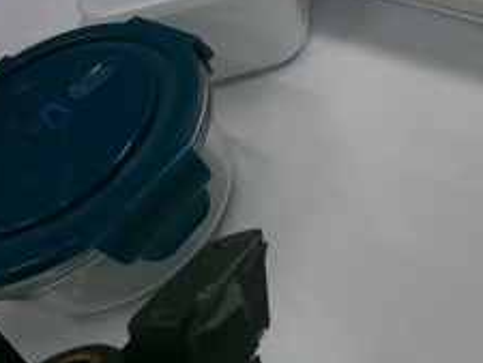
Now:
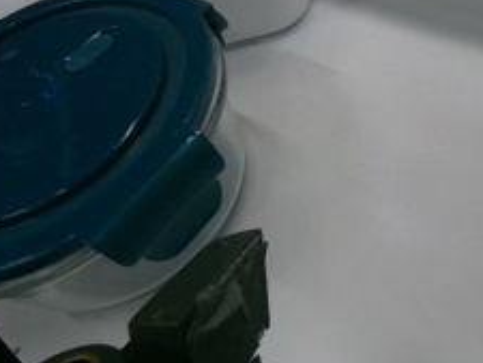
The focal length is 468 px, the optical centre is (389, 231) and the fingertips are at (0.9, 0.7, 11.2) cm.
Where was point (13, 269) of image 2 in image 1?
[22, 270]
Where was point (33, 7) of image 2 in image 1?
[41, 45]
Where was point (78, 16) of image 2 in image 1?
[82, 51]
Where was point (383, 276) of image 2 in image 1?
[373, 281]
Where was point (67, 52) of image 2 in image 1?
[72, 83]
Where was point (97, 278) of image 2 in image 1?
[99, 280]
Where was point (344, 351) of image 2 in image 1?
[339, 355]
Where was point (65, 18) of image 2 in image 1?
[71, 53]
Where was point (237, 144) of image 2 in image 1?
[224, 160]
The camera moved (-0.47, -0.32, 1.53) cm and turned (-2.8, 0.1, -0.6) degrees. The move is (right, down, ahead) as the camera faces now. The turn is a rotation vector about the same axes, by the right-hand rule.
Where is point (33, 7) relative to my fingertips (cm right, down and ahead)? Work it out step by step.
Same point in image 1: (41, 45)
Lens distortion: small
With the camera's turn undone = (41, 45) rotated by (2.8, -0.1, 0.6) degrees = (34, 14)
Disparity in y = 14 - 7 = 7 px, too small to triangulate
Estimated depth ≈ 21.0 cm
Right of the camera ≈ -16.2 cm
Down from the camera ≈ -10.2 cm
Offset = (right, down, depth) - fingertips = (-16.2, -10.2, 21.0) - (0.9, 0.7, 11.2) = (-17.1, -10.9, 9.8) cm
Between the fingers? no
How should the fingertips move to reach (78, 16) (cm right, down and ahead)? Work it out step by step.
Same point in image 1: (82, 51)
Lens distortion: small
With the camera's turn undone = (82, 51) rotated by (2.8, -0.1, 0.6) degrees = (77, 21)
Disparity in y = 21 - 16 = 5 px, too small to triangulate
Estimated depth ≈ 20.2 cm
Right of the camera ≈ -13.6 cm
Down from the camera ≈ -9.4 cm
Offset = (right, down, depth) - fingertips = (-13.6, -9.4, 20.2) - (0.9, 0.7, 11.2) = (-14.5, -10.1, 9.0) cm
Between the fingers? no
